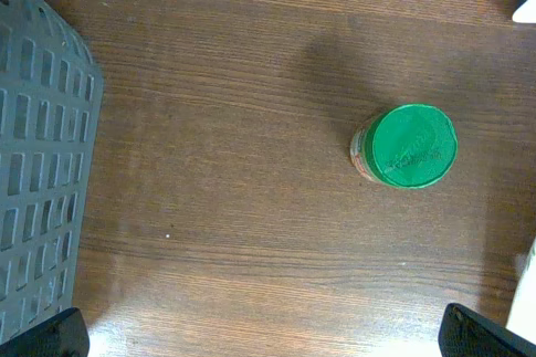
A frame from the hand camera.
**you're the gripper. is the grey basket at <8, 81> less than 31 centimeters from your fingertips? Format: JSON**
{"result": true}

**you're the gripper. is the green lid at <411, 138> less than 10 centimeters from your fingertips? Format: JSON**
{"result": false}

